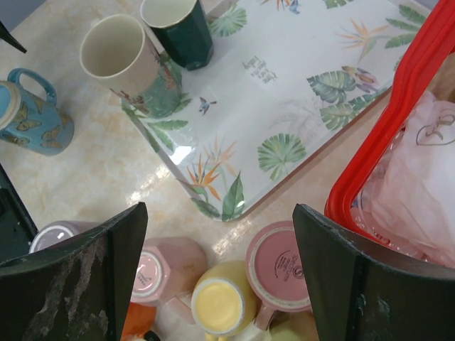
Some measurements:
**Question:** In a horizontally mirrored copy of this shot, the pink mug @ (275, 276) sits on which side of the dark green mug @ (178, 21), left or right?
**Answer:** Left.

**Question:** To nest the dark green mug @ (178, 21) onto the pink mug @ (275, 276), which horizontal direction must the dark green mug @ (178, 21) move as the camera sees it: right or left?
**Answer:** Right.

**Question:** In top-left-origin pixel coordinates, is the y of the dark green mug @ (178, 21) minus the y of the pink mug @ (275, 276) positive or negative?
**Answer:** Negative.

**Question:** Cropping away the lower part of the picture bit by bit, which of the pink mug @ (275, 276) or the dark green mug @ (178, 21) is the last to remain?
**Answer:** The dark green mug.

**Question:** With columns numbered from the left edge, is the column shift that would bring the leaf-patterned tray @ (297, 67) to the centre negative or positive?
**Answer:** Negative.

